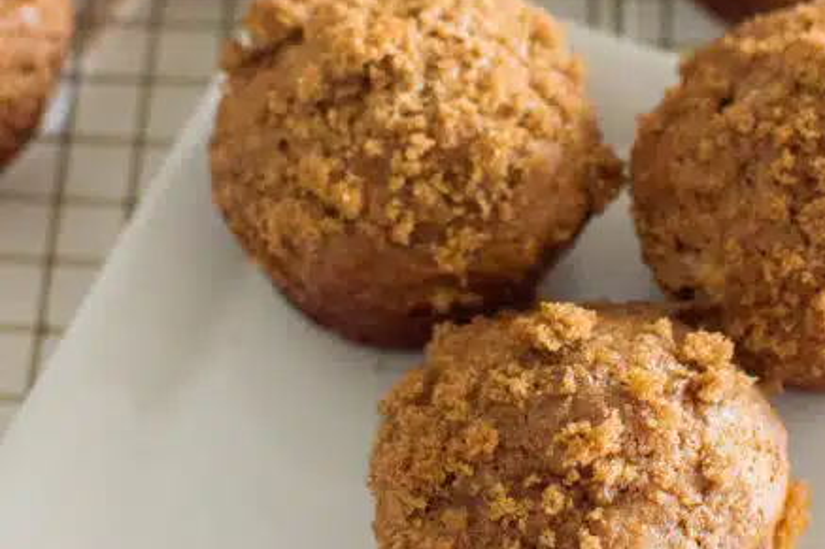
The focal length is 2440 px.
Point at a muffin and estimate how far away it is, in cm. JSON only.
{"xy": [582, 497], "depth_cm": 40.8}
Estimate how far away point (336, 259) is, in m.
0.447
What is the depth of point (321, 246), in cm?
44.7
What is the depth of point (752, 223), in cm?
43.8
